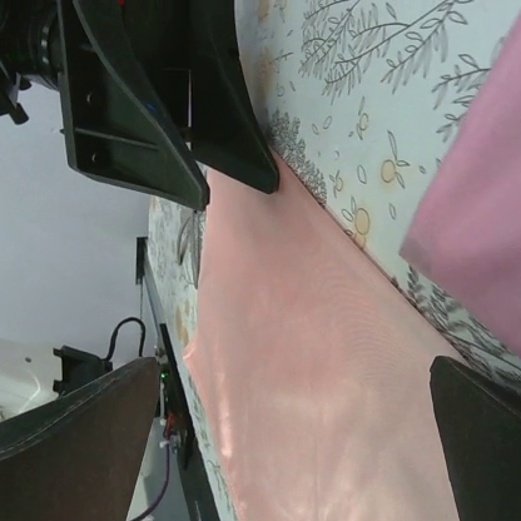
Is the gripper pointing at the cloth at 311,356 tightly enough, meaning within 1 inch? no
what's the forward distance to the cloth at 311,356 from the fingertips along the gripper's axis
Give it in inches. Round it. 2
